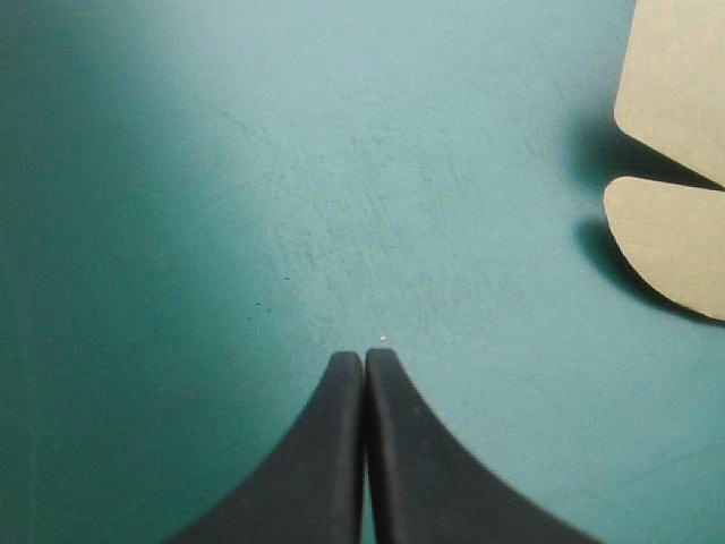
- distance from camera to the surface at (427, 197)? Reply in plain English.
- From where the picture was taken, the surface at (427, 197) is about 450 millimetres away.
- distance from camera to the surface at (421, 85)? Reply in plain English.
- From where the picture was taken, the surface at (421, 85) is about 488 millimetres away.
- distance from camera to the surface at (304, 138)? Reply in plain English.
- From where the picture was taken, the surface at (304, 138) is about 467 millimetres away.
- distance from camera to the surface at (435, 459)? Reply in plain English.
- From where the picture was taken, the surface at (435, 459) is about 76 millimetres away.
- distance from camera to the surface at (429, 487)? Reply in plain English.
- From where the picture was taken, the surface at (429, 487) is about 69 millimetres away.
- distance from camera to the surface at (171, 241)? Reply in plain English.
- From where the picture was taken, the surface at (171, 241) is about 431 millimetres away.
